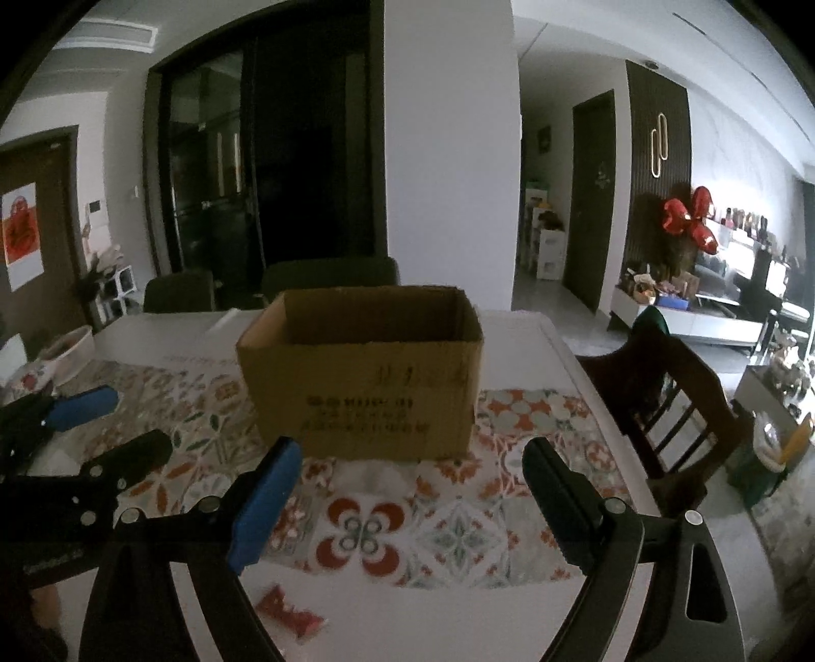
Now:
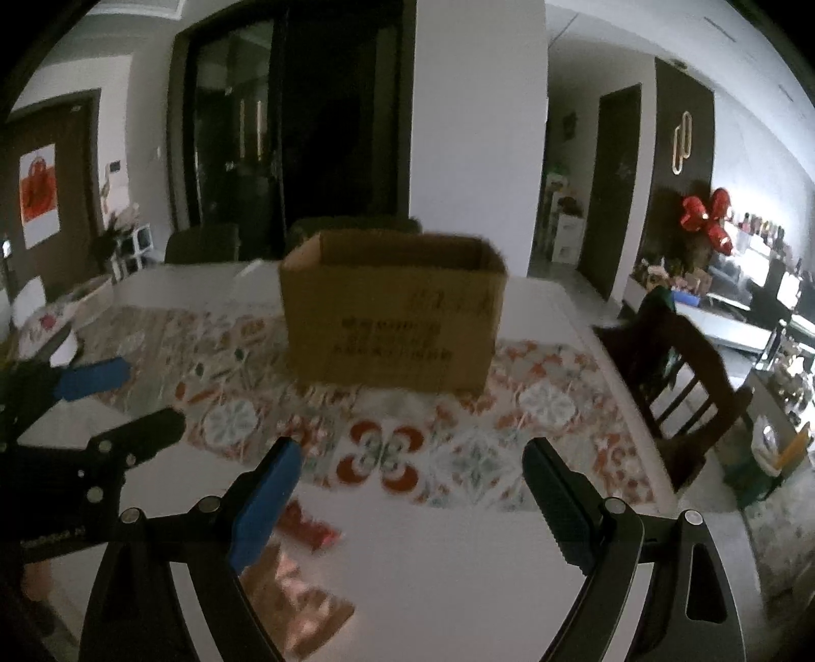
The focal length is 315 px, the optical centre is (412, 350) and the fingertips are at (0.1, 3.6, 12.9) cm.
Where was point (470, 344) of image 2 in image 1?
[446, 415]
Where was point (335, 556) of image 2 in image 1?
[320, 641]
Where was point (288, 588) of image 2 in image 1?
out of view
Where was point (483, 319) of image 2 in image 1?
[458, 391]
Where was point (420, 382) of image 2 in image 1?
[398, 453]
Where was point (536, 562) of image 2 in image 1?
[526, 640]
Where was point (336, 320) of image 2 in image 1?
[301, 399]
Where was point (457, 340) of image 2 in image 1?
[432, 412]
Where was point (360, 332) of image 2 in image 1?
[328, 410]
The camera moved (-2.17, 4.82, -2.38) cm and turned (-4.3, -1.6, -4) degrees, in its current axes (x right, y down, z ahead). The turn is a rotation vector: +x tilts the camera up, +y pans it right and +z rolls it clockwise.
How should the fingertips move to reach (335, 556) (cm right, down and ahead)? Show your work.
Match in image 1: (320, 641)
Lens distortion: too large to triangulate
Estimated depth ≈ 19.9 cm
Right of the camera ≈ -5.9 cm
Down from the camera ≈ 15.8 cm
From the fingertips = (right, down, depth) − fingertips = (-5.9, 15.8, 19.9) − (0.1, 3.6, 12.9) = (-6.0, 12.2, 7.0) cm
Between the fingers? no
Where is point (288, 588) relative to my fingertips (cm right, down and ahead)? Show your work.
Match in image 1: out of view, so can't triangulate
Estimated depth ≈ 14.7 cm
Right of the camera ≈ -8.0 cm
Down from the camera ≈ 15.2 cm
From the fingertips = (right, down, depth) − fingertips = (-8.0, 15.2, 14.7) − (0.1, 3.6, 12.9) = (-8.1, 11.6, 1.8) cm
Between the fingers? no
